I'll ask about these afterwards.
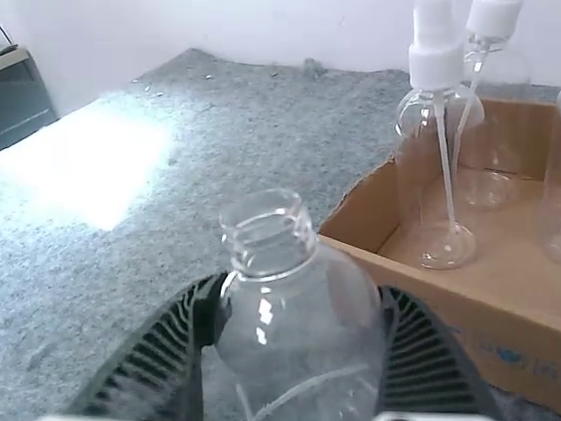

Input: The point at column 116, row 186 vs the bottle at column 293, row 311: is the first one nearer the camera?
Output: No
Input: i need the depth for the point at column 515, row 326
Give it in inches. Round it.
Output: About 6 inches
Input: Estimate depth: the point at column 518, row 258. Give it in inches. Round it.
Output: About 10 inches
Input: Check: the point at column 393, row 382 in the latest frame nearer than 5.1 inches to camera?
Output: Yes
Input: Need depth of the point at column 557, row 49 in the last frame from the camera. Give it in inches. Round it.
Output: About 15 inches
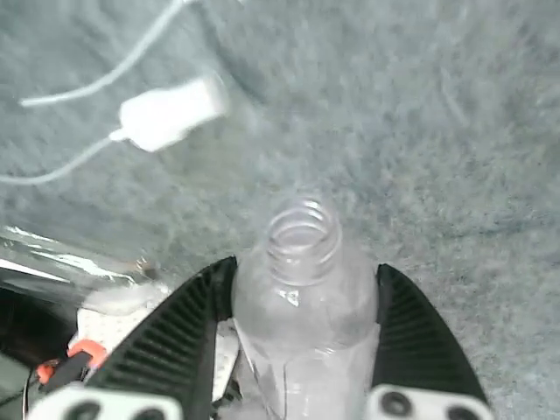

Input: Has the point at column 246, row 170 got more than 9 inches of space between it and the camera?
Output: No
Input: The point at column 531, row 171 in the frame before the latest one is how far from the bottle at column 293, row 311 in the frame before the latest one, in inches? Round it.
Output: About 10 inches
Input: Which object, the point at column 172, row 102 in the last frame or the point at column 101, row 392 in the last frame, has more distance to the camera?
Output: The point at column 172, row 102 in the last frame
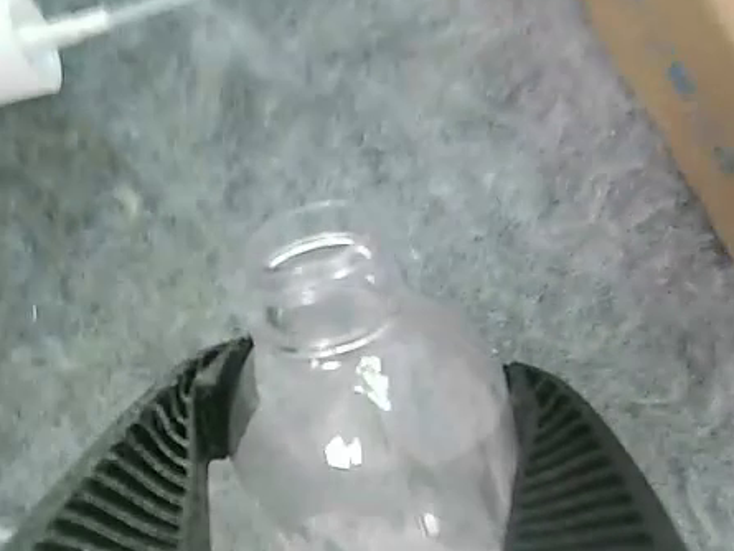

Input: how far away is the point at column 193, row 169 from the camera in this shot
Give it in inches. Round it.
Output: About 8 inches
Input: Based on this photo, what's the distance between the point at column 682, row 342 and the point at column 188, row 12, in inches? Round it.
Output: About 7 inches
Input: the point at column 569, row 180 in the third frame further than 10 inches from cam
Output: No
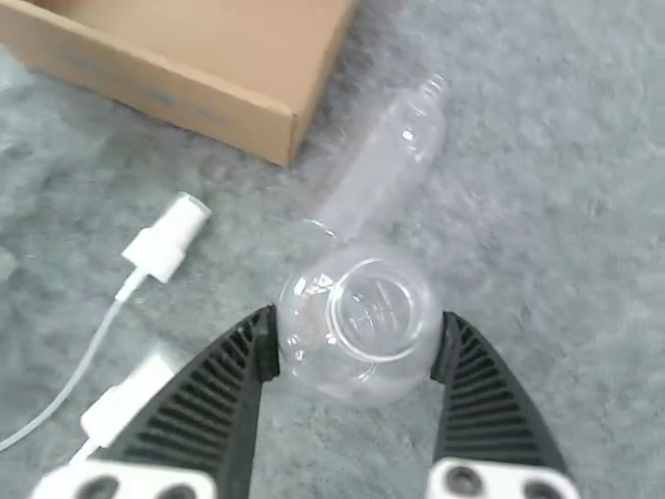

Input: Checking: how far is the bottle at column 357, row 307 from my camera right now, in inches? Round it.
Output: About 5 inches
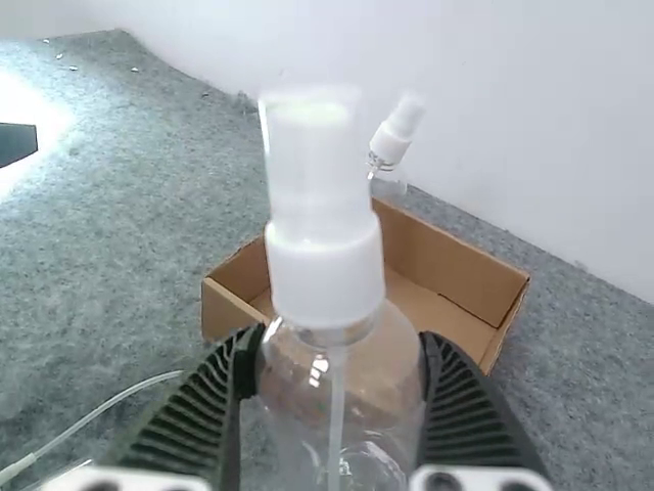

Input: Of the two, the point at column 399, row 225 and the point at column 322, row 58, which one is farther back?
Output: The point at column 322, row 58
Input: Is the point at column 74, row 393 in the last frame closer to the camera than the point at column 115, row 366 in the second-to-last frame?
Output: No
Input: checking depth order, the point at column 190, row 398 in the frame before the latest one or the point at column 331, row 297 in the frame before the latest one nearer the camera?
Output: The point at column 190, row 398 in the frame before the latest one
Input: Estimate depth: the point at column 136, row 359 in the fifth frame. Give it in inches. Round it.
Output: About 11 inches
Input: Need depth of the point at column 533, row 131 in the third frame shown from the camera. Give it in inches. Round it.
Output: About 8 inches
